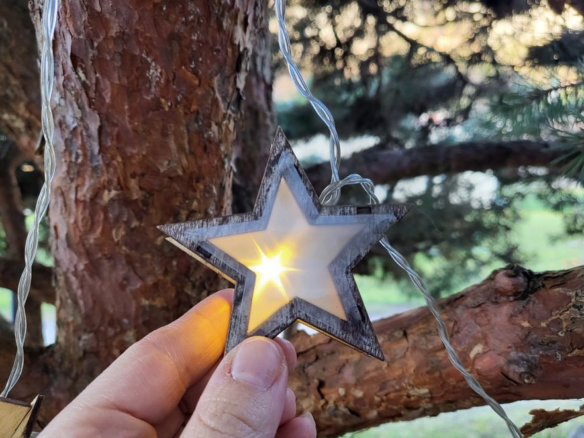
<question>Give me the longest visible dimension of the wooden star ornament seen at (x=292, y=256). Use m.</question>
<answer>~0.072 metres</answer>
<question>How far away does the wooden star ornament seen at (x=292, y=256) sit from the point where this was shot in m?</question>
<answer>~0.177 metres</answer>
